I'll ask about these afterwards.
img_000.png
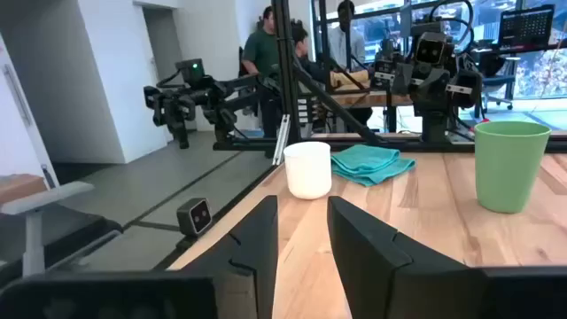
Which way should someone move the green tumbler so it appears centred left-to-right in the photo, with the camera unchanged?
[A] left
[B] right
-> [A]
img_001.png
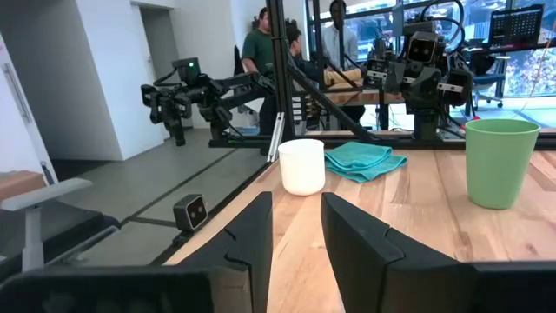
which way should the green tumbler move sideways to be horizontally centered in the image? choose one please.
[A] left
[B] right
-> [A]
